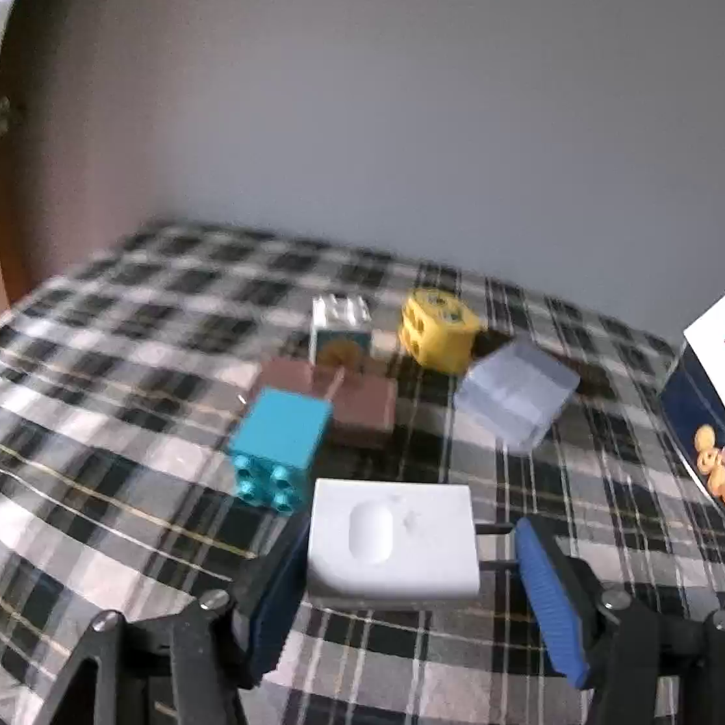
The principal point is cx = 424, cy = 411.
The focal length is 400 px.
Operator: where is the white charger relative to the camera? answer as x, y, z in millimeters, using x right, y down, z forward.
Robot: -6, 33, 102
